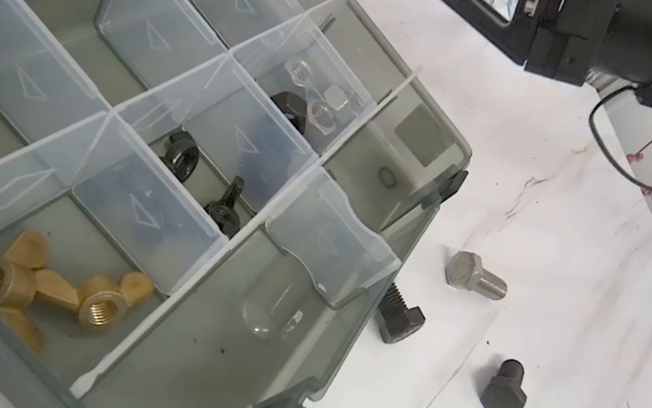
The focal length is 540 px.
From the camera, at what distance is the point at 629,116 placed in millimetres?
842

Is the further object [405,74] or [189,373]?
[405,74]

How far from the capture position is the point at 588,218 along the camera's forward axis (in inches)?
22.97

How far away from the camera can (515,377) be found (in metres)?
0.34

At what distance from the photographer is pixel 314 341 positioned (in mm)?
273

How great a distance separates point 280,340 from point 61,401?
12.9 centimetres

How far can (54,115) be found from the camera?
8.47 inches

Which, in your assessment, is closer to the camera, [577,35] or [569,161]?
[577,35]

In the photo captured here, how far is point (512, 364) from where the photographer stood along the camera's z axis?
0.36 meters

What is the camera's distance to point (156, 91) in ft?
0.71

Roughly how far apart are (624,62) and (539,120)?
365mm

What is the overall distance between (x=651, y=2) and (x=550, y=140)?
1.221ft

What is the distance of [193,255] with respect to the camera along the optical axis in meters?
0.21

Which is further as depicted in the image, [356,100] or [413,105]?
[413,105]

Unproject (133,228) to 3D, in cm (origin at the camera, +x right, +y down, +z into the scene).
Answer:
(-7.9, 1.0, 22.2)

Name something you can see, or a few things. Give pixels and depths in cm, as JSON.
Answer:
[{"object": "box", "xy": [213, 396], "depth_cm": 23.2}]

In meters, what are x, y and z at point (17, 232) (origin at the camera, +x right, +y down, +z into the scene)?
(-0.122, 0.011, 0.212)

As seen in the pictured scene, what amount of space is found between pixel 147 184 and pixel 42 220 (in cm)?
5.3
